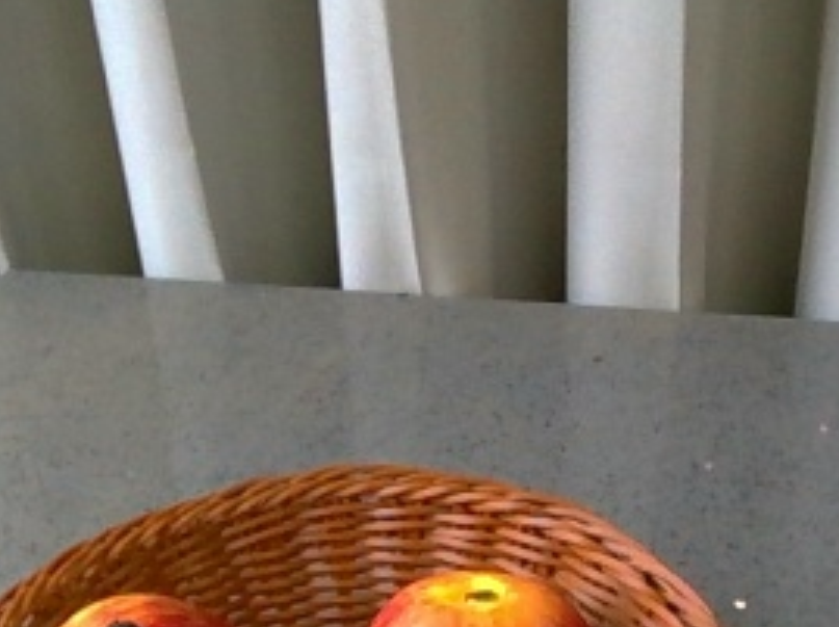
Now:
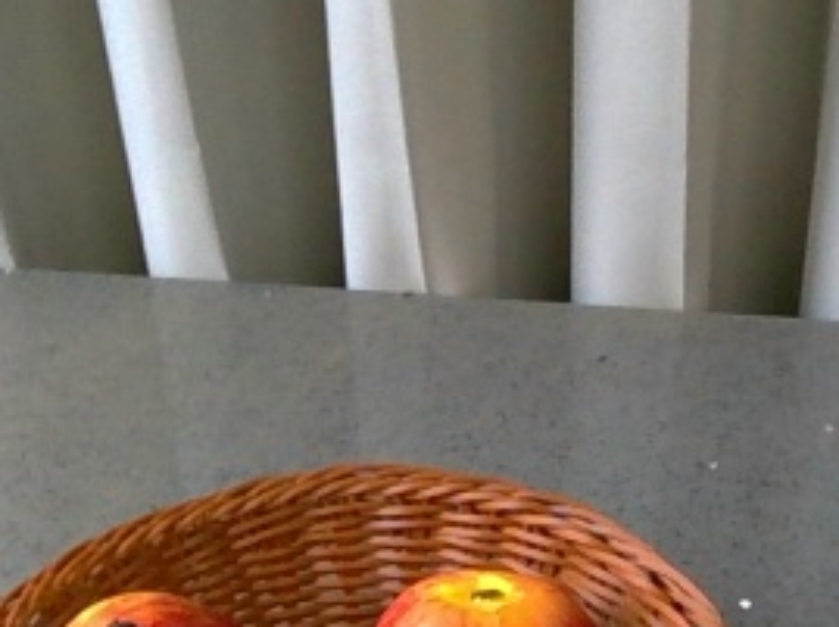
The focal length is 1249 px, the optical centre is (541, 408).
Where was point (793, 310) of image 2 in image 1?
[789, 310]
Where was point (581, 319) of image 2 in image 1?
[577, 320]
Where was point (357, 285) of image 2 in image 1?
[352, 286]
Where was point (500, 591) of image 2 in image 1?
[494, 592]
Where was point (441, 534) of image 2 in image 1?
[435, 535]
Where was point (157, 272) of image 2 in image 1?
[152, 273]
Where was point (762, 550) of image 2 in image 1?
[757, 551]
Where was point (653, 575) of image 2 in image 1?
[647, 576]
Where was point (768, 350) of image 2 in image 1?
[764, 351]
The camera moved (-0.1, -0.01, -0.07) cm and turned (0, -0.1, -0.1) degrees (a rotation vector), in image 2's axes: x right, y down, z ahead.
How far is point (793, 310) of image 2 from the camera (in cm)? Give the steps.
Match in image 1: (789, 310)
Lens distortion: small
With the camera's turn undone = (789, 310) rotated by (0, 0.1, 0.1) degrees = (791, 310)
Parallax in x = 791 − 793 = -2 px, too small to triangulate
Estimated depth ≈ 73.5 cm
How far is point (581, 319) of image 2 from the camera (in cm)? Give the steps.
Match in image 1: (577, 320)
Lens distortion: small
With the camera's turn undone = (577, 320) rotated by (0, 0.1, 0.1) degrees = (579, 320)
Parallax in x = 579 − 581 = -2 px, too small to triangulate
Estimated depth ≈ 69.4 cm
